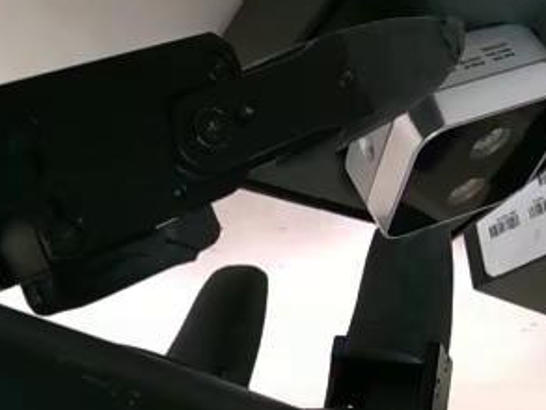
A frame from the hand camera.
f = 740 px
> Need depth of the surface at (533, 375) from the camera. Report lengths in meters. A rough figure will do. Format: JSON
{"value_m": 0.47}
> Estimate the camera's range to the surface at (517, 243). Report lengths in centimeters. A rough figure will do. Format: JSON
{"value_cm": 26}
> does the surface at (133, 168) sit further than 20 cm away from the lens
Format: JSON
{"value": false}
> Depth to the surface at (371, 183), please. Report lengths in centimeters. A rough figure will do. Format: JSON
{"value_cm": 16}
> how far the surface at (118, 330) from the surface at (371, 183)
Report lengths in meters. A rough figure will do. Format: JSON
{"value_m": 0.23}
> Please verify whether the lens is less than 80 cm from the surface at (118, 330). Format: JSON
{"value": true}
